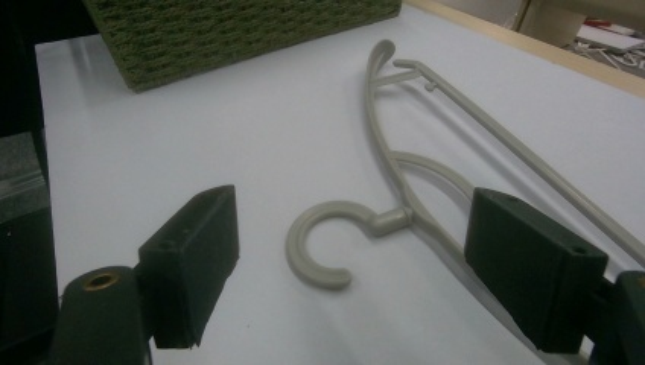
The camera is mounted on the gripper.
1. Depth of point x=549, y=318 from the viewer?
7.0 cm
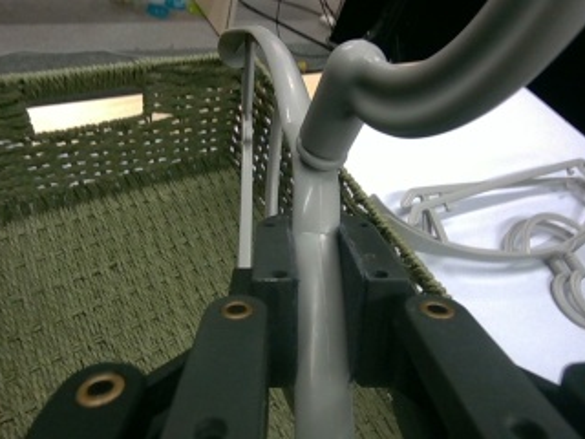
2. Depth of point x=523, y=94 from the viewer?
71.8 cm
